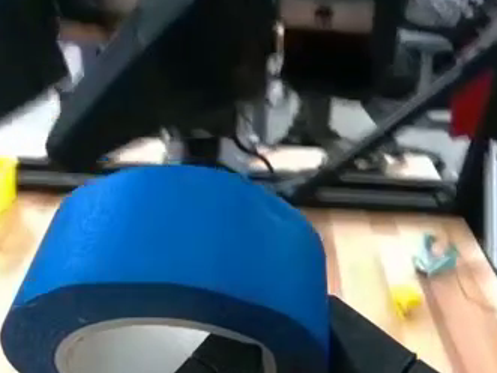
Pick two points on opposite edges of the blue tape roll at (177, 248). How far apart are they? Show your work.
Actual size ≈ 4.9 cm
Opposite edges: (26, 278), (326, 312)
Apparent size = √((326 - 26)² + (312 - 278)²) = 302 px
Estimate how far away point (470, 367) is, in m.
0.46
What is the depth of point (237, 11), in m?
0.14
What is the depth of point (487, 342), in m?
0.48
